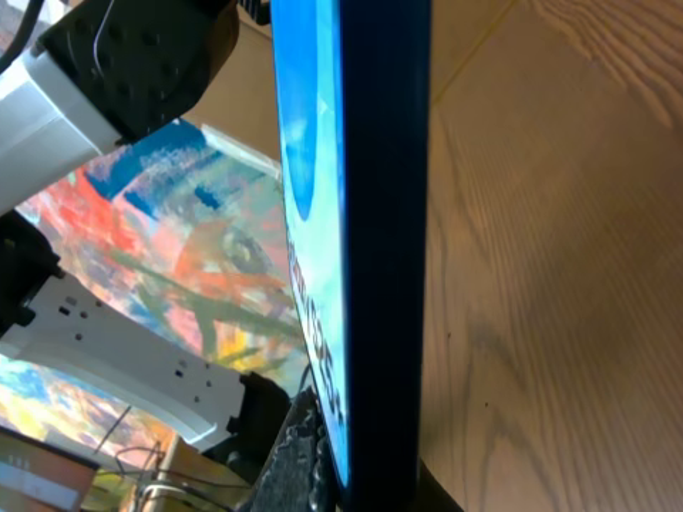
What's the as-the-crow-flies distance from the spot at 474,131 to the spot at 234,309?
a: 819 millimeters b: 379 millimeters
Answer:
a
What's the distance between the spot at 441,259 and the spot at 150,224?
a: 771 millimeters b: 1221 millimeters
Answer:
a
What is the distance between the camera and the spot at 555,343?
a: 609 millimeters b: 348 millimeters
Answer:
b
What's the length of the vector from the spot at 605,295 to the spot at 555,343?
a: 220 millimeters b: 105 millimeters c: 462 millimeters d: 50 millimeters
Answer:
d
